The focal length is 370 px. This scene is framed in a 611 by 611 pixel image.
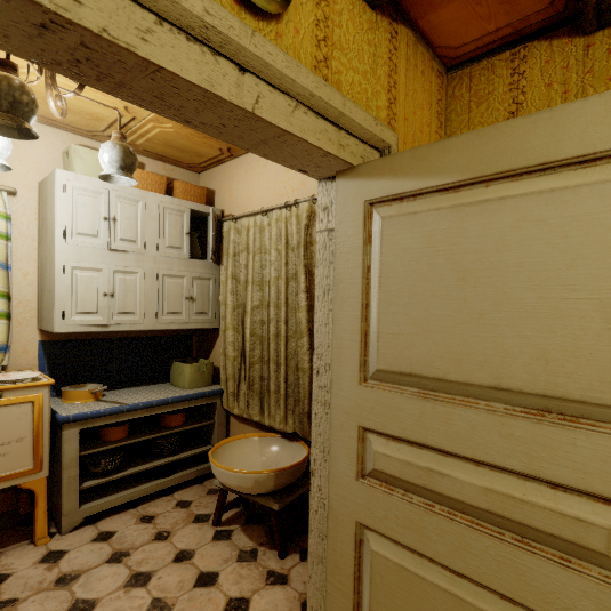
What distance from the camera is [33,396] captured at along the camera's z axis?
7.74ft

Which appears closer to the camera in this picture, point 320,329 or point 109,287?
point 320,329

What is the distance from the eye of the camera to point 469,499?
1072mm

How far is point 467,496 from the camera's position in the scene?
1.08 metres

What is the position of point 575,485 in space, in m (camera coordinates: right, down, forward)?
(0.69, 0.46, 0.89)

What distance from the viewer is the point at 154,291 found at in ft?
10.1

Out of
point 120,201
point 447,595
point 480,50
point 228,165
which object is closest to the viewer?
point 447,595

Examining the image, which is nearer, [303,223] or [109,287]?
[303,223]

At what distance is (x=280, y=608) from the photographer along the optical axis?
1.88 metres

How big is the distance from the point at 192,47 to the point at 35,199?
267 centimetres

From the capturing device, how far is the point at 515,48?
180cm

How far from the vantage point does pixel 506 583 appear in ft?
3.26

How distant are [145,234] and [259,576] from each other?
8.34ft

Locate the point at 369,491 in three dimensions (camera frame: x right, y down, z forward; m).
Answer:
(0.24, 0.69, 1.32)

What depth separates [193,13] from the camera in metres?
0.88

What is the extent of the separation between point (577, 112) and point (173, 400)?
9.86 ft

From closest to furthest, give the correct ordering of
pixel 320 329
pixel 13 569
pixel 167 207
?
pixel 320 329, pixel 13 569, pixel 167 207

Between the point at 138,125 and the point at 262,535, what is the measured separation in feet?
10.3

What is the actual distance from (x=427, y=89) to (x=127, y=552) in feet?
10.6

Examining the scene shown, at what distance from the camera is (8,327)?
2.73m

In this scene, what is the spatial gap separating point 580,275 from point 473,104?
1.45 meters

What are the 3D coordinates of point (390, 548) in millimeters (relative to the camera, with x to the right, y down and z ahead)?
(304, 872, 1272)
